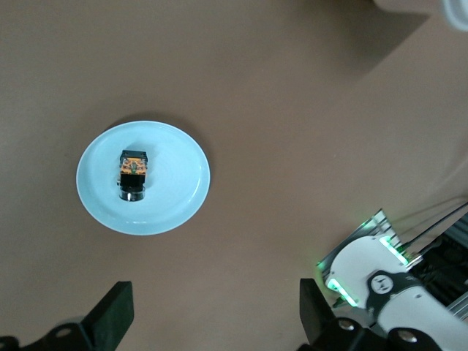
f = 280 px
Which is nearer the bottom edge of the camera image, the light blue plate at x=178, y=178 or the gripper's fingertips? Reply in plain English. The gripper's fingertips are nearer the bottom of the camera image than the light blue plate at x=178, y=178.
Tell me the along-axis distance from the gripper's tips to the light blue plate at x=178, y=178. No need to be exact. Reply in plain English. I'd say 28cm.
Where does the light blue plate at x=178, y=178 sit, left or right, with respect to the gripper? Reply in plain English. The light blue plate at x=178, y=178? left.
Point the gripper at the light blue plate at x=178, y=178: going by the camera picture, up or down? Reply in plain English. That's a move up.
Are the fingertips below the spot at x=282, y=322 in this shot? No.
